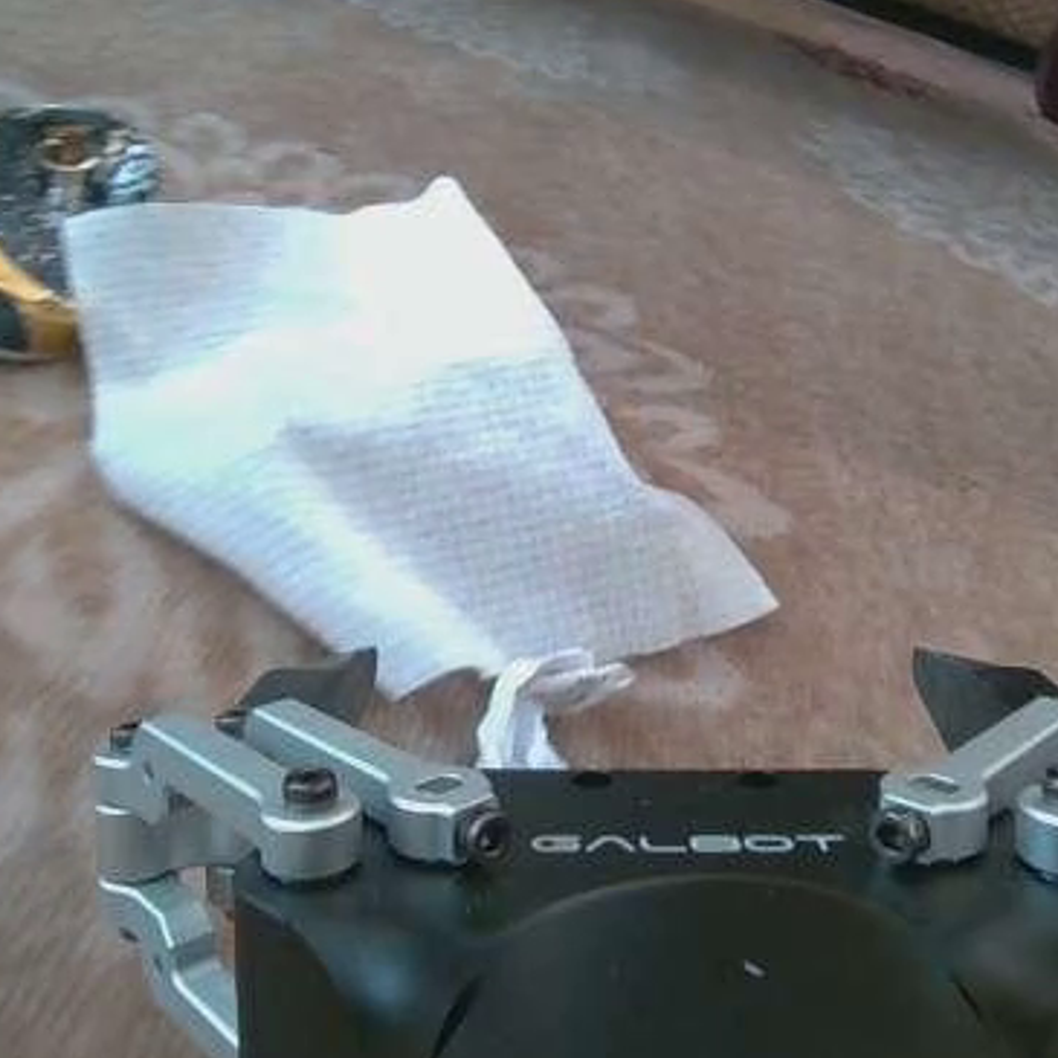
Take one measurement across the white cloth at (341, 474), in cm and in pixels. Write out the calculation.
Physical size ≈ 11.2 cm
Endpoints: (227, 563), (550, 313)
Apparent size = √((550 - 227)² + (563 - 313)²) = 408 px
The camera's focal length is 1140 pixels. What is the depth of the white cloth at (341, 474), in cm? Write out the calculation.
Depth = focal length · physical size / apparent size = 1140 · 11.2 / 408 = 31.3 cm
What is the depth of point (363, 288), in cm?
34.5
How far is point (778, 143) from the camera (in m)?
0.882
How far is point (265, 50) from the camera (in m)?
0.679
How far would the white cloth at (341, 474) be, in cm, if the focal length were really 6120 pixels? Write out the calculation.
Depth = focal length · physical size / apparent size = 6120 · 11.2 / 408 = 168.0 cm
